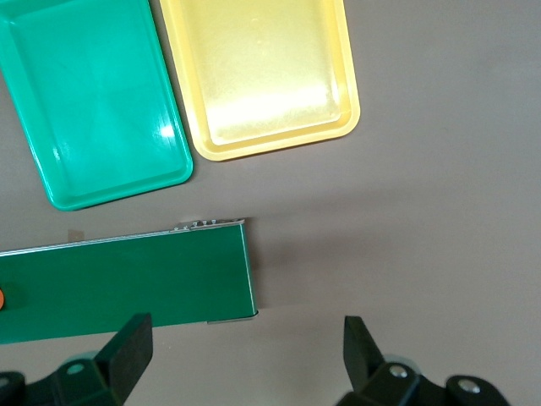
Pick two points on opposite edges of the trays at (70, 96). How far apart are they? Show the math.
True size ~ 24.9 cm
Edges: (17, 112), (166, 70)
Size in the image = sqrt((166 - 17)**2 + (112 - 70)**2) = 155 px
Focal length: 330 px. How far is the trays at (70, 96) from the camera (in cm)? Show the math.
Distance from the camera = focal length * true size / size in the image = 330 * 24.9 / 155 = 53.0 cm
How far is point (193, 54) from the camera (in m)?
0.518
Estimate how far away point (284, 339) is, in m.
0.598
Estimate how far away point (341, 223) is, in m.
0.559
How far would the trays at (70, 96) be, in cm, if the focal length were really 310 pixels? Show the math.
Distance from the camera = focal length * true size / size in the image = 310 * 24.9 / 155 = 49.8 cm
